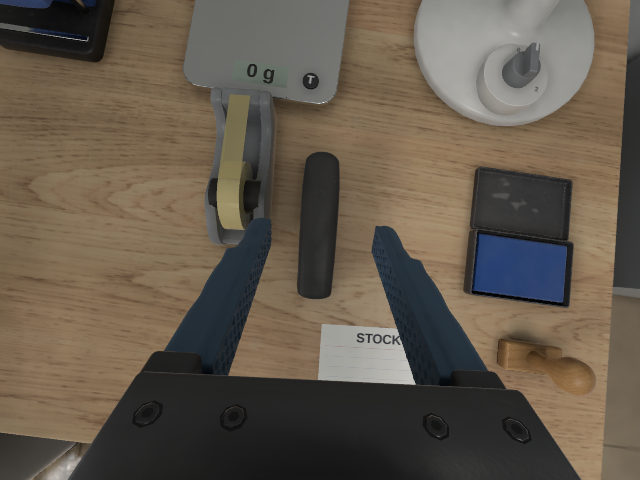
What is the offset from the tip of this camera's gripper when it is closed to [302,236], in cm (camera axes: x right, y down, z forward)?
(-1.8, -0.1, 10.2)

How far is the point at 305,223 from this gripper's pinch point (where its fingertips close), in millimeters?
102

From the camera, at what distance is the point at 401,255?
13.3cm

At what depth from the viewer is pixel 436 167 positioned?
0.33 m

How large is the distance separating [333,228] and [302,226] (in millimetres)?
29

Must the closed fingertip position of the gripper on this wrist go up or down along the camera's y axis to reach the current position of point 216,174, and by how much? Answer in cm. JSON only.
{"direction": "up", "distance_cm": 6.1}

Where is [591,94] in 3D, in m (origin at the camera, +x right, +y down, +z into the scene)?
(0.325, -0.174, 0.346)

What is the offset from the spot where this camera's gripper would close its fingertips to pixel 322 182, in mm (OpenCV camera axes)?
(1, -50, 99)

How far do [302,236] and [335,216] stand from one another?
0.118ft

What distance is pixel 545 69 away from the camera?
0.31 m

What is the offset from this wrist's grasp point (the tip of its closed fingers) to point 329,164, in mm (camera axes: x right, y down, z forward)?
(7, -68, 102)

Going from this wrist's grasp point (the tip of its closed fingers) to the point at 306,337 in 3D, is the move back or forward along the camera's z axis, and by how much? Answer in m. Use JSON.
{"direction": "forward", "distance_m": 0.147}

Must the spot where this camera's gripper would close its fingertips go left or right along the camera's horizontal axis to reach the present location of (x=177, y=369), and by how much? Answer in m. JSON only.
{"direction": "left", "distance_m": 0.035}

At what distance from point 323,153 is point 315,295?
13.5 cm

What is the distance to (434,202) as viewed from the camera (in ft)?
1.08

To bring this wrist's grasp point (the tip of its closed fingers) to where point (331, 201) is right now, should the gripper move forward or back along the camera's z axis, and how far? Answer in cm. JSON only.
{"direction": "forward", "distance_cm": 9.9}

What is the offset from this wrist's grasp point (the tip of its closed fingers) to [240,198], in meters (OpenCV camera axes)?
(-0.072, -0.034, 0.090)

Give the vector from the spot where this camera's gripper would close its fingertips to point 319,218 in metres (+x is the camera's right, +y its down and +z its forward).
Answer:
(-0.002, -0.017, 0.099)

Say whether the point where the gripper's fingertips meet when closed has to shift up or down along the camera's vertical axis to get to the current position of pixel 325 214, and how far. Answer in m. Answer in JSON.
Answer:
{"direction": "up", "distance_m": 0.021}

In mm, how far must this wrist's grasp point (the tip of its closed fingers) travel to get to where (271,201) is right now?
162
